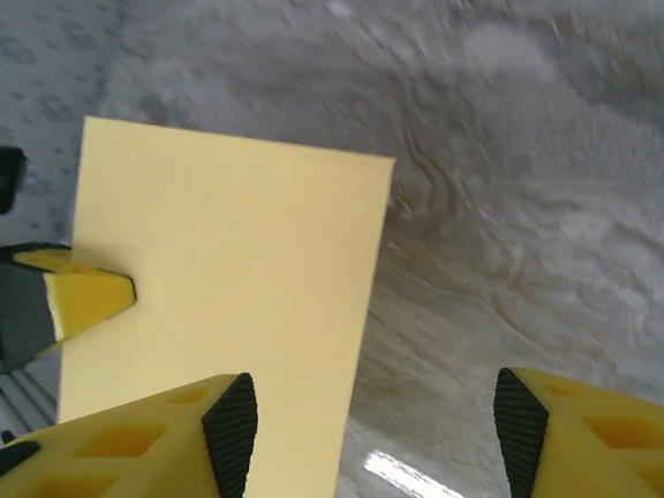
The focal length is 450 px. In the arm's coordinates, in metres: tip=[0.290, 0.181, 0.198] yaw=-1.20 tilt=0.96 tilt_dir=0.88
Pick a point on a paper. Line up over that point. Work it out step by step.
Paper: at (244, 239)
Going straight down, the gripper lands at: (570, 386)
Offset right in the picture ≈ -0.104 m
Offset up in the picture ≈ 0.066 m
Picture right, in the arm's axes = (cos(yaw), sin(yaw)) = (cos(-1.20), sin(-1.20)) = (0.362, -0.932)
Picture up, in the arm's axes = (-sin(yaw), cos(yaw)) = (0.932, 0.362)
Move = offset right × picture right + offset up × picture up = -0.104 × (0.362, -0.932) + 0.066 × (0.932, 0.362) = (0.024, 0.121) m
New position = tip + move = (0.290, 0.181) + (0.024, 0.121) = (0.314, 0.302) m
Distance to move = √(0.024² + 0.121²) = 0.123 m
Already lined up (within 0.02 m)? 0.123 ≥ 0.02, so no
